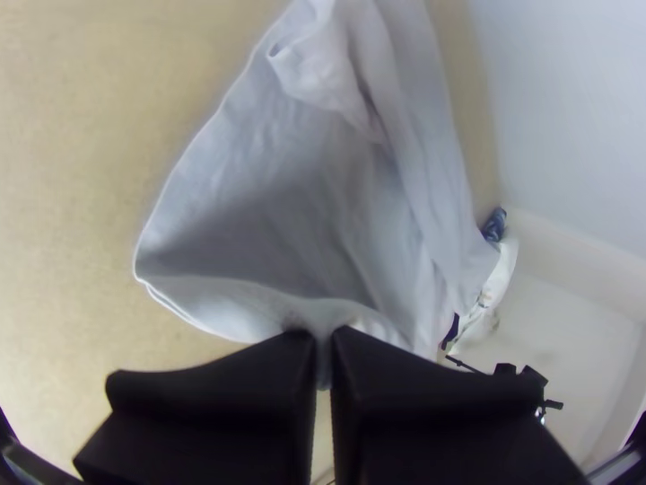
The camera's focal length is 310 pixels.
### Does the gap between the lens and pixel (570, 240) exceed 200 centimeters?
No

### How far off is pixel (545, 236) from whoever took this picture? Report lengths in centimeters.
116.3 centimeters

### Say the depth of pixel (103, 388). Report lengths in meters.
0.111 meters

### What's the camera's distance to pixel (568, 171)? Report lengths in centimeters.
70.1 centimeters

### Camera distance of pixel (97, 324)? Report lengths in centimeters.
10.4 centimeters

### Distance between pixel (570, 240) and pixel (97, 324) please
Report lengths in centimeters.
150.8 centimeters

